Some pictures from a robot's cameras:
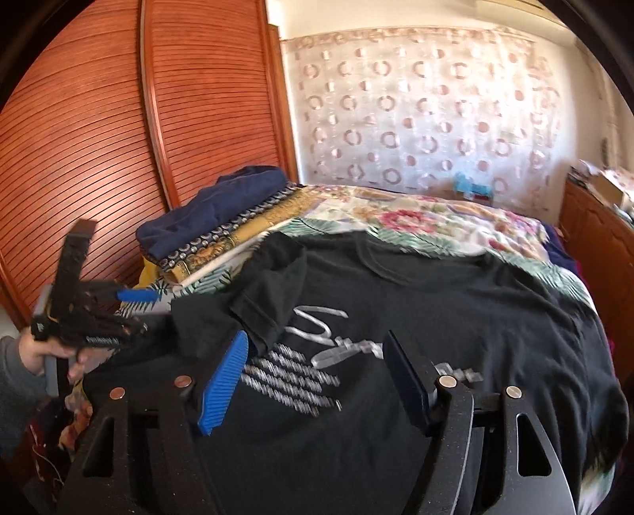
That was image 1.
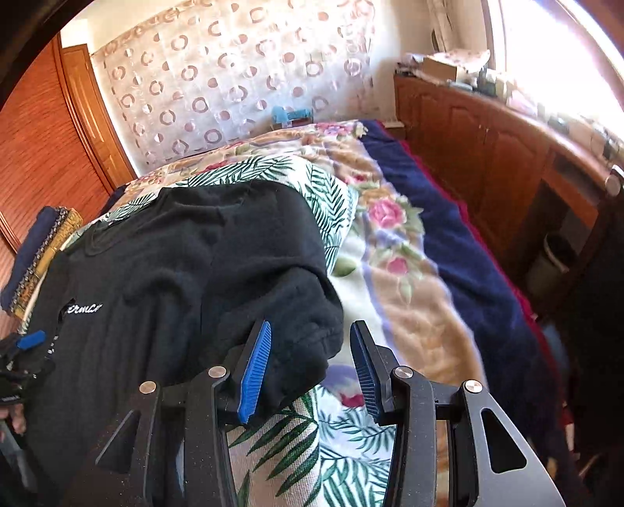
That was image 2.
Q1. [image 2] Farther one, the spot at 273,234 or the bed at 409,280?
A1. the bed at 409,280

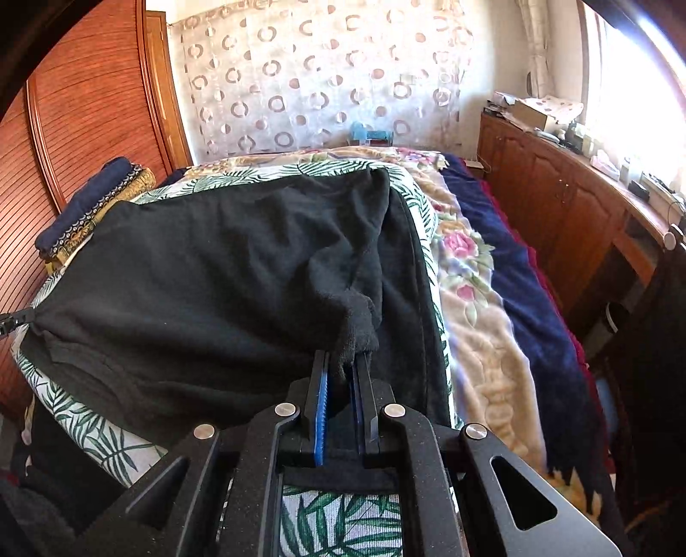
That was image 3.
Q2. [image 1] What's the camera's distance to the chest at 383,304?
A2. around 11.0 in

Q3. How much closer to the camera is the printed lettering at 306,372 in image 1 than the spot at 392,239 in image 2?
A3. 13.5 in

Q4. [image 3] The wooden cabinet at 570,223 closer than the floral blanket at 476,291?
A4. no

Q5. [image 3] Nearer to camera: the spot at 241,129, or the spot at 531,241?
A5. the spot at 531,241

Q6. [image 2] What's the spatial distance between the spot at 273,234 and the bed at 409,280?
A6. around 14.4 in

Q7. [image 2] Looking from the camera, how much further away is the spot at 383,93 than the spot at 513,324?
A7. around 43.1 in

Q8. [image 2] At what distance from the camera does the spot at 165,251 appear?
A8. around 8.7 in

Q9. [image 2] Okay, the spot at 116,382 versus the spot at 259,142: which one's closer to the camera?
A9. the spot at 116,382

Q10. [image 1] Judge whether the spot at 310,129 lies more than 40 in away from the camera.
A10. yes

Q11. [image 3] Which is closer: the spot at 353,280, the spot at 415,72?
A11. the spot at 353,280

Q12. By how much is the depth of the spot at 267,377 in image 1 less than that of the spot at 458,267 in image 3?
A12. 14.7 in

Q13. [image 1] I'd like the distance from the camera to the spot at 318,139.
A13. around 75.8 in

